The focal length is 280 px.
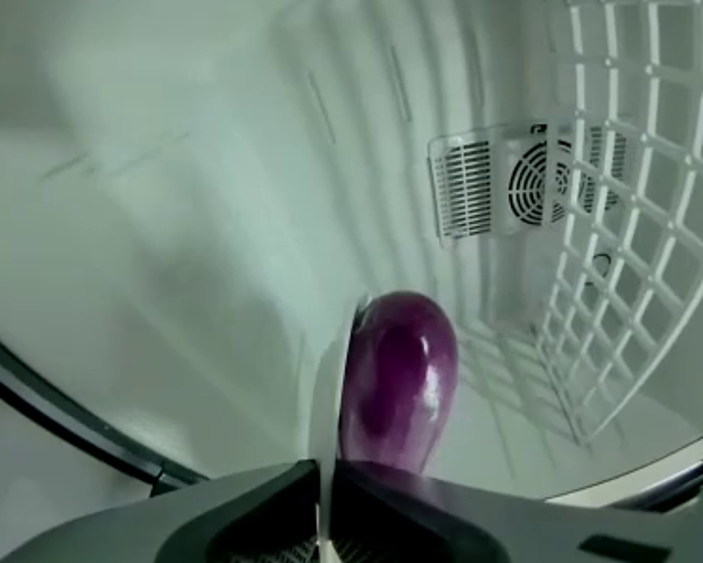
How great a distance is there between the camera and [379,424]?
0.339ft

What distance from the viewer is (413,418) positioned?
0.104 meters

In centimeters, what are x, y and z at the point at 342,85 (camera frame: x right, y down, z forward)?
(-0.4, -14.3, 19.1)

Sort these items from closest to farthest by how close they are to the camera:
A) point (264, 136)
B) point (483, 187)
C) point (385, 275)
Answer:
point (264, 136) < point (483, 187) < point (385, 275)

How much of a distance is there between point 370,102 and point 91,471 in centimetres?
28.9

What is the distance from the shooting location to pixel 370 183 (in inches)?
9.47

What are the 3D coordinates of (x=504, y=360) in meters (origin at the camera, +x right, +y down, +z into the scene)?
(0.180, 0.087, 0.308)

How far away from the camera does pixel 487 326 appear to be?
345mm

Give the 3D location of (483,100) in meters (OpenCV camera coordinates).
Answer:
(0.103, -0.140, 0.199)

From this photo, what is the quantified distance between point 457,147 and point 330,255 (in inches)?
5.80

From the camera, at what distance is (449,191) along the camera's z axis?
9.75 inches

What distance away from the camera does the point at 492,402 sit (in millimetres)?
276

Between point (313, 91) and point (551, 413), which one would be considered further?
point (551, 413)

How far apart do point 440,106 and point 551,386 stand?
11.44 inches

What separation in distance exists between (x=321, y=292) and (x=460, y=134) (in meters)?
0.199

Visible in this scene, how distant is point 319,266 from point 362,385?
0.195m

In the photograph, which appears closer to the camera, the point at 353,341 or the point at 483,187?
the point at 353,341

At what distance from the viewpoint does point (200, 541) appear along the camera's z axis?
0.042 m

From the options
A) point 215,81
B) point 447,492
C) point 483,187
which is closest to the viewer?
point 447,492

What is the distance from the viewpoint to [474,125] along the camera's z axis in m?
0.212

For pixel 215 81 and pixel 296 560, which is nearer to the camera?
pixel 296 560

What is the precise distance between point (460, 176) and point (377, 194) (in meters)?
0.073

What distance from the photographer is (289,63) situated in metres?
0.177
